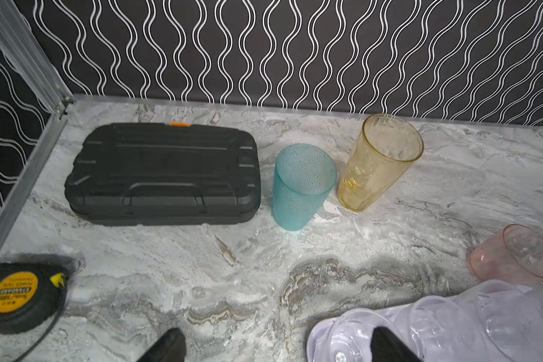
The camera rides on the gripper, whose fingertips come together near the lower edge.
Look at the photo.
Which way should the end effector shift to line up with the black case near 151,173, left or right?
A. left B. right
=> A.
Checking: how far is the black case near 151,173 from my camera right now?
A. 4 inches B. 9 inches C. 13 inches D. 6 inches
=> C.
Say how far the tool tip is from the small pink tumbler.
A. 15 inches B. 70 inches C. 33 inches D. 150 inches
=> A.
